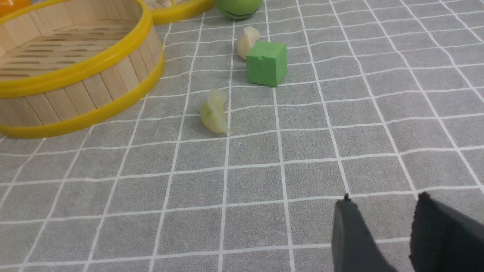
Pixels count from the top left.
Q: What does the greenish dumpling near column 214, row 112 measure across (cm)?
A: 2.5 centimetres.
Q: How much distance separates the camera from the greenish dumpling near column 214, row 112 (cm)?
A: 32.9 centimetres.
